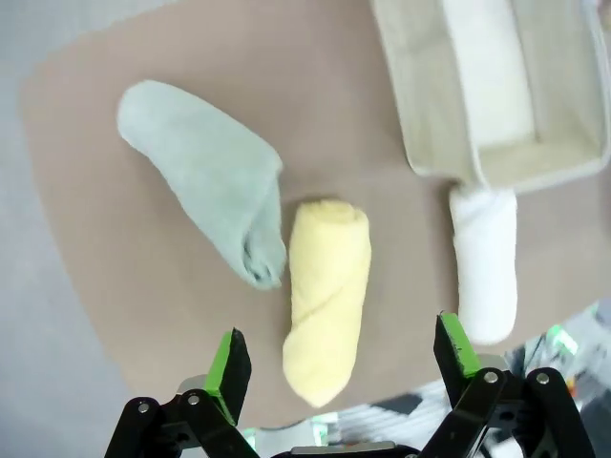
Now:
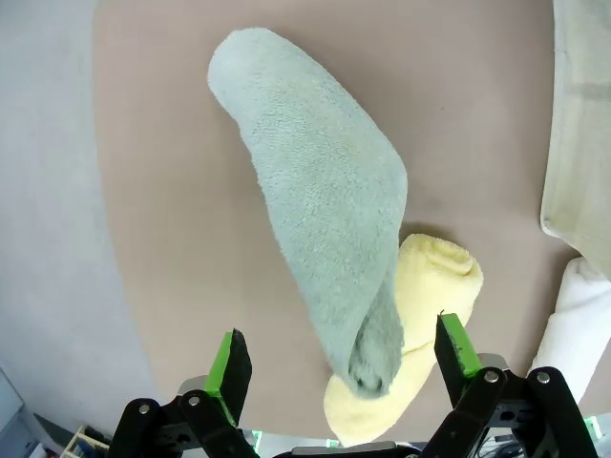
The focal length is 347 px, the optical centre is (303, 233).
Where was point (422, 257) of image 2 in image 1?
[312, 216]
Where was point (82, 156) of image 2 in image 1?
[21, 240]
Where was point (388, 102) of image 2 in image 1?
[256, 111]
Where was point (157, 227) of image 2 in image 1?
[105, 262]
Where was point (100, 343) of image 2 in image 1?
[86, 419]
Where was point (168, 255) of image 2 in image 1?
[120, 283]
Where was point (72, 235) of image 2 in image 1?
[30, 320]
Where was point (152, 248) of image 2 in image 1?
[105, 282]
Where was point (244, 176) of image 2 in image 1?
[163, 198]
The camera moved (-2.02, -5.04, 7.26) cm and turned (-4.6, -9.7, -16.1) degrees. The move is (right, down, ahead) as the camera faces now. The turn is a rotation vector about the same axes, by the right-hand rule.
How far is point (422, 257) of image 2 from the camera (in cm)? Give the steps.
In image 1: (312, 216)
Lens distortion: small
With the camera's turn undone = (312, 216) rotated by (4.6, 9.7, 16.1) degrees = (380, 199)
Parallax in y = 199 - 257 = -58 px
Pixels from centre = 199 - 233 = -34 px
Depth = (focal length * move down - pixels from centre * move ahead) / parallax = (347 * (-5.04) - (-34) * 7.26) / (-58) = (-1748.88 - (-246.84)) / (-58) = -1502.04 / (-58) = 25.9 cm
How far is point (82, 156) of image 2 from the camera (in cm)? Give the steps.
In image 1: (21, 240)
Lens distortion: too large to triangulate
Estimated depth ≈ 127.4 cm
